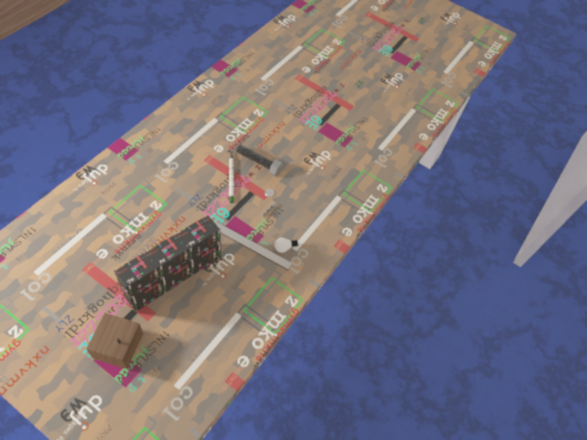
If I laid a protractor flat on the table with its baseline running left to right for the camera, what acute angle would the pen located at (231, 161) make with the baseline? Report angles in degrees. 87
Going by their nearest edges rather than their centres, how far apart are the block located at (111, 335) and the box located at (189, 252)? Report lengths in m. 0.03
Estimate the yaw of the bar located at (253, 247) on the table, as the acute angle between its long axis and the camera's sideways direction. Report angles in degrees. 29
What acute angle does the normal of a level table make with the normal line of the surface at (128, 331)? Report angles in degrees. 1
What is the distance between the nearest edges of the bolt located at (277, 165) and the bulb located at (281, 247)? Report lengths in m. 0.15
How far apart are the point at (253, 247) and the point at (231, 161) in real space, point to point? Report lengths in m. 0.21
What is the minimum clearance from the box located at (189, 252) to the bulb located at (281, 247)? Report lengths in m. 0.10
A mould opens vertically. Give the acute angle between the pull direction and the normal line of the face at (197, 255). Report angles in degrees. 90
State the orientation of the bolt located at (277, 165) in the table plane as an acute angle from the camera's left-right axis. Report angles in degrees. 30
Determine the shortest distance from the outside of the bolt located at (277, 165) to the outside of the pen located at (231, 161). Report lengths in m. 0.01
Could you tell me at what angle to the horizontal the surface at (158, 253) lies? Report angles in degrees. 0
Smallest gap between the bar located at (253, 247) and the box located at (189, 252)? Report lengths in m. 0.03
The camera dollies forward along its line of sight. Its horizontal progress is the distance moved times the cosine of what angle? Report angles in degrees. 57
